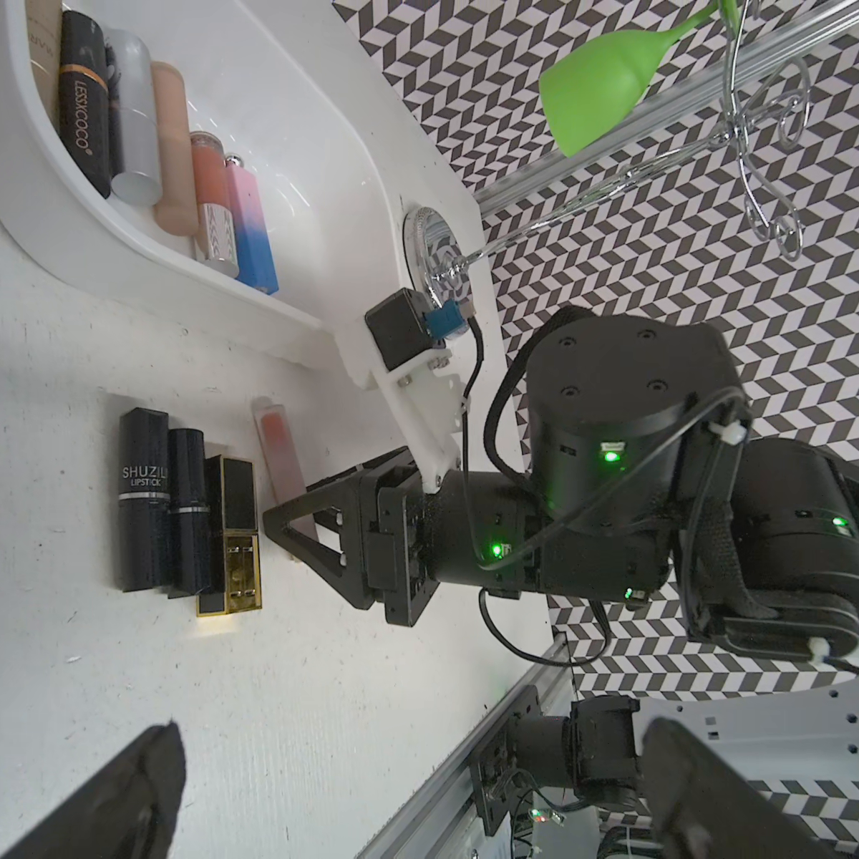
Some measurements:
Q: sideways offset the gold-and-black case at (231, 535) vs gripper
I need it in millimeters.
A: 83 mm to the left
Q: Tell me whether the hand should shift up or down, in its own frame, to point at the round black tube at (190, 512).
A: down
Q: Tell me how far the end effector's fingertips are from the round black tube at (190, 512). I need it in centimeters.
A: 17 cm
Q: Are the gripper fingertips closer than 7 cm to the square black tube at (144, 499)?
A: nope
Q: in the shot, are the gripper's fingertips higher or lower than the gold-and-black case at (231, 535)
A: lower
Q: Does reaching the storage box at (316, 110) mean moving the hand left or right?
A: left
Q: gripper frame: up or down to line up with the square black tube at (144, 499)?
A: down
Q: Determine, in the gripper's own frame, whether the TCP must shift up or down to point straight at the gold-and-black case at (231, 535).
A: down
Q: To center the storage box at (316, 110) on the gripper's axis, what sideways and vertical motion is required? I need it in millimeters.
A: 49 mm to the left, 141 mm up
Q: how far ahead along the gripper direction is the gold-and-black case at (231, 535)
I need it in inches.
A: 6 in
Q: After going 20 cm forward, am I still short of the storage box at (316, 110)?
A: yep
